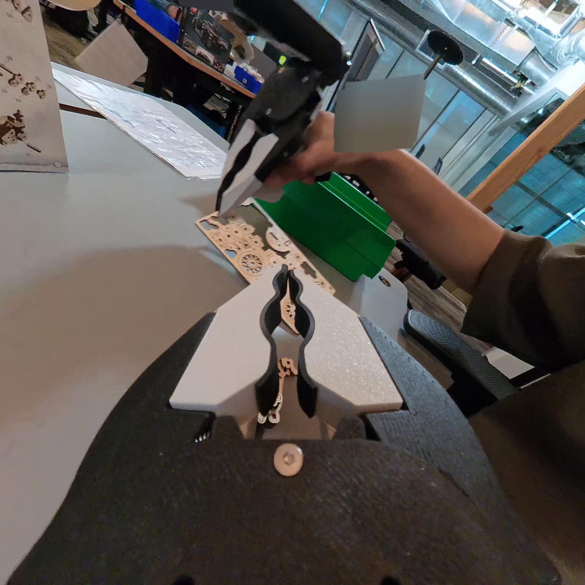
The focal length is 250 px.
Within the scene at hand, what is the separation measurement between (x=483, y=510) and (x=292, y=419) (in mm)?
165

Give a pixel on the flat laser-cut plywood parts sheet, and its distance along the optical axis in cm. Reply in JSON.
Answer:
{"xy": [250, 250], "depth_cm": 29.5}

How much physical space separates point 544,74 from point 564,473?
18.035 feet

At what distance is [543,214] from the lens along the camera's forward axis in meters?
4.578

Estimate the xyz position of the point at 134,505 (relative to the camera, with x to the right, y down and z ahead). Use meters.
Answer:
(-0.028, 0.038, 0.044)

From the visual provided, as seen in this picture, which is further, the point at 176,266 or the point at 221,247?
the point at 221,247

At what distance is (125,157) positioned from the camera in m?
0.334

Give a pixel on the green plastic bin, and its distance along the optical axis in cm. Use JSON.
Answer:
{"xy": [335, 228], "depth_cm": 40.8}

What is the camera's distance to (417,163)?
28.5 cm

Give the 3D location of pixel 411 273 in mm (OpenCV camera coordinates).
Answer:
(1055, -172, 2181)

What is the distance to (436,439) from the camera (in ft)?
0.189

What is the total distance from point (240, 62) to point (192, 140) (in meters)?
2.546

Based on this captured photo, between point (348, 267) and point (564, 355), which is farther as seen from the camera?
point (348, 267)

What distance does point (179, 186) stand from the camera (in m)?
0.355

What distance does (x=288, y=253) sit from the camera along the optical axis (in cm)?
33.3

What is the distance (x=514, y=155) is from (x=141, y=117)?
2.817m

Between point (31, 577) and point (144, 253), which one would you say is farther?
point (144, 253)

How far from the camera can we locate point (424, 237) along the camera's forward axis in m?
0.321

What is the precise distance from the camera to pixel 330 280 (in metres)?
0.406
